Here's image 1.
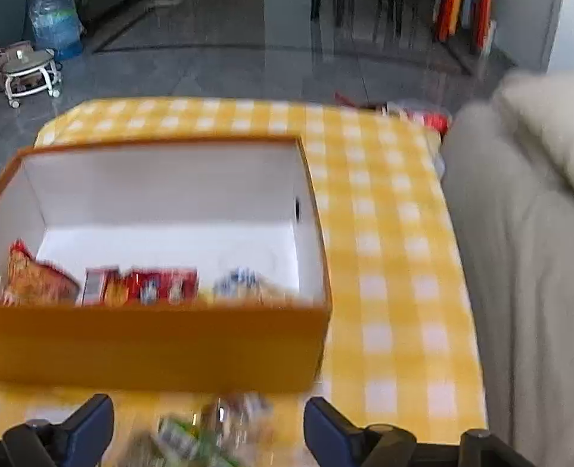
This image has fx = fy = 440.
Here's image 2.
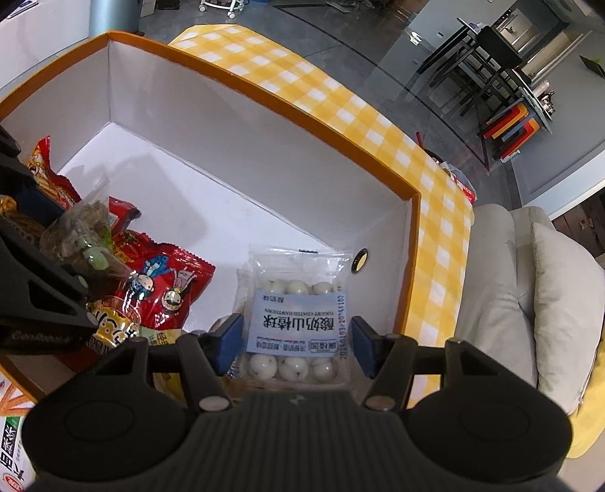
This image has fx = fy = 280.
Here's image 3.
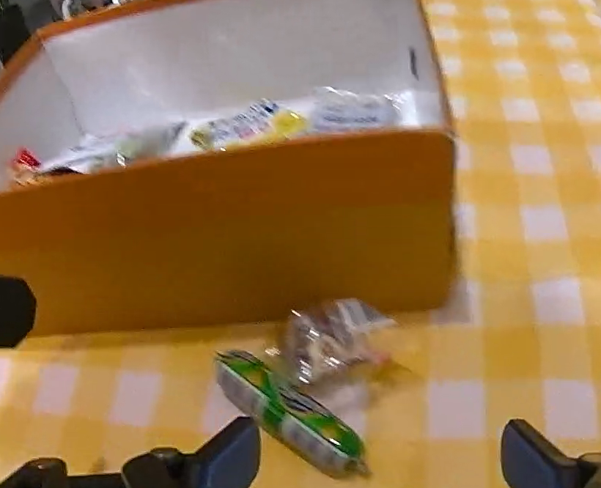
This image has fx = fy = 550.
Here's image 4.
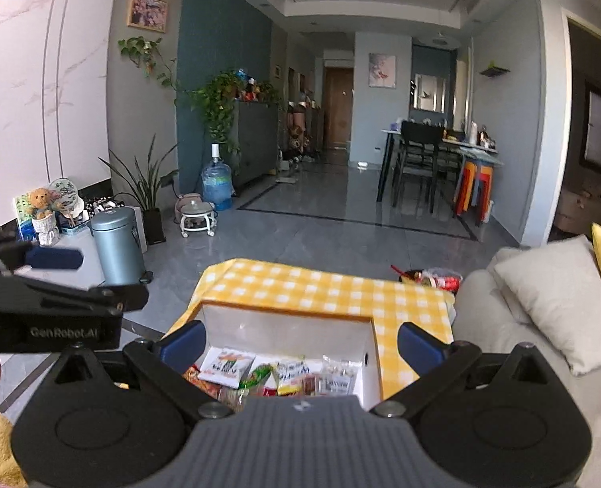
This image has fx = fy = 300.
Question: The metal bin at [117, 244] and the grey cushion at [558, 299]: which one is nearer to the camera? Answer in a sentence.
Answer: It looks like the grey cushion is nearer.

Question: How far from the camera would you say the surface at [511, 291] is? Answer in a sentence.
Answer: The camera is 27.9 inches from the surface at [511, 291].

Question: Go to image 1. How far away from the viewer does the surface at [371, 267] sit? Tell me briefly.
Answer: Close to 18.3 inches.

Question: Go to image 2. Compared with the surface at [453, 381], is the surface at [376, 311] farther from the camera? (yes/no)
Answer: yes

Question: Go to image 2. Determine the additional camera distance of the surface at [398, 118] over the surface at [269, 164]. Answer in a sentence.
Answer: The surface at [398, 118] is farther by 46.8 inches.

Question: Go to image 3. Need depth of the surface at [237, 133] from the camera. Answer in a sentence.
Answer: It's roughly 14.6 inches from the lens.

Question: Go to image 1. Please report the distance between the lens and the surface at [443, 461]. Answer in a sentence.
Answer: Its depth is about 3.3 inches.

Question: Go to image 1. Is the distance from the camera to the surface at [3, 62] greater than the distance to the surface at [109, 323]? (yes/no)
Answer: yes

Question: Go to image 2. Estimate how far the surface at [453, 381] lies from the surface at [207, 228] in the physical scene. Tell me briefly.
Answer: roughly 8.7 inches

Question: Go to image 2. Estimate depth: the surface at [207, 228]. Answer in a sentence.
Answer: The surface at [207, 228] sits about 9.4 inches away.

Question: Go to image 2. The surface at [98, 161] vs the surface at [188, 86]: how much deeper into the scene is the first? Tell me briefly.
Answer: 1.5 inches.

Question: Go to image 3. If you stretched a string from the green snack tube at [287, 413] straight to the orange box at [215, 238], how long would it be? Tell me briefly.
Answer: Just about 3.3 inches.

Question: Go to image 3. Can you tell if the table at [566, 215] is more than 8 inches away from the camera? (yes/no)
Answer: yes

